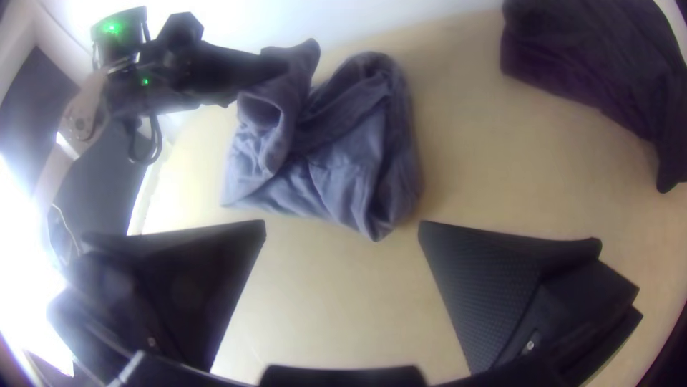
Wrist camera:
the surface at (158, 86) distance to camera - 162mm.
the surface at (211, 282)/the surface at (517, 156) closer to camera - The surface at (211, 282).
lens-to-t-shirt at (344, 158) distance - 251mm.
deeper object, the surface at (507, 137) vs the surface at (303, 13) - The surface at (303, 13).
